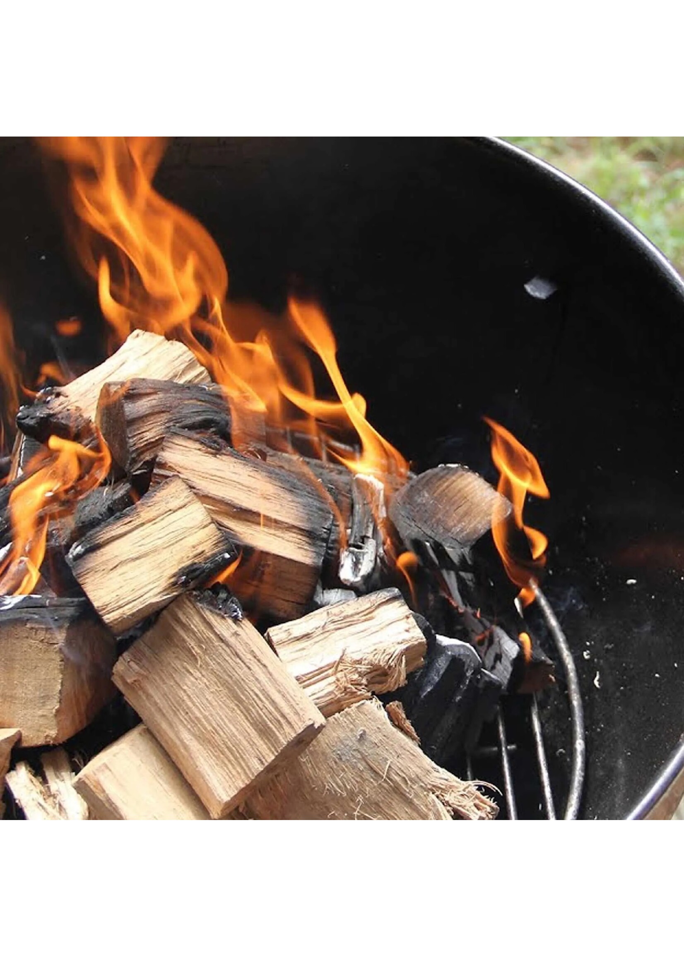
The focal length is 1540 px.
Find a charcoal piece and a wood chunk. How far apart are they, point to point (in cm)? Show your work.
Charcoal piece: at (450, 699), depth ≈ 67.6 cm
Wood chunk: at (365, 777), depth ≈ 62.6 cm
Difference in the image plane ≈ 4.5 cm
Depth difference = 67.6 − 62.6 = 5.0 cm
Straight-line distance = √(difference in the image plane² + depth difference²) = √(4.5² + 5.0²) = 6.7 cm
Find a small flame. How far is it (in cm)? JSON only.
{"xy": [515, 492], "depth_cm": 77.5}
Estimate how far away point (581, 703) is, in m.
0.730
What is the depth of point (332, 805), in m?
0.627
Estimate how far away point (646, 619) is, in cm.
70.7
